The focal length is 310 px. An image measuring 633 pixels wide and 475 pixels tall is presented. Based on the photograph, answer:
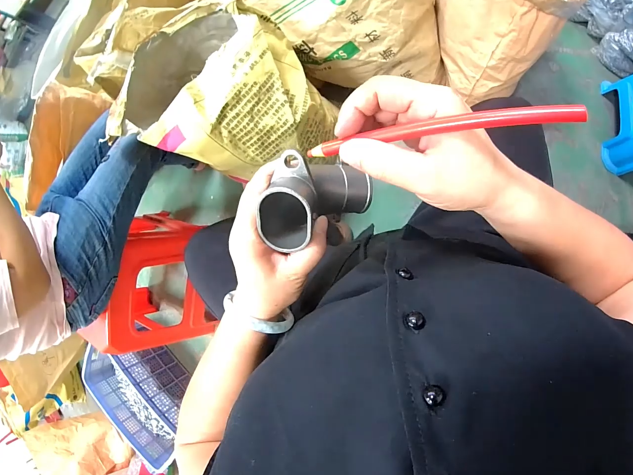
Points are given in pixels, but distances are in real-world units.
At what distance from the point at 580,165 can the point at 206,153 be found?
109.2 cm

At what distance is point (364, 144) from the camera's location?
0.540 ft

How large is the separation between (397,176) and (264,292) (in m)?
0.138

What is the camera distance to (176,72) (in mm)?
604

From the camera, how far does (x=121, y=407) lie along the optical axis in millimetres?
941

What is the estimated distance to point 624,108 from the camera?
1.693ft

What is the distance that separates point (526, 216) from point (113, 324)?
842 mm

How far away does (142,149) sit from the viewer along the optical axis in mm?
559

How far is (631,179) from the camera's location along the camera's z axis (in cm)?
63.0

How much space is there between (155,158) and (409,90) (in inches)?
24.26

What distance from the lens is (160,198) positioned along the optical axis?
3.691ft

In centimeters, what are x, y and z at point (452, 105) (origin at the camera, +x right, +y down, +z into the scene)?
(7.1, -7.3, 14.1)

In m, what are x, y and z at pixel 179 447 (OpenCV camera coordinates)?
(-0.157, 0.217, 0.244)

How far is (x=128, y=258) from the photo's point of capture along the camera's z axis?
2.126ft

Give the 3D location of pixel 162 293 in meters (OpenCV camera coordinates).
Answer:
(-0.623, 0.207, 1.090)

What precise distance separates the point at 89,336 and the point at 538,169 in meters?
1.491

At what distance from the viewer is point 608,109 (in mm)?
656

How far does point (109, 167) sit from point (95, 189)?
5.5cm
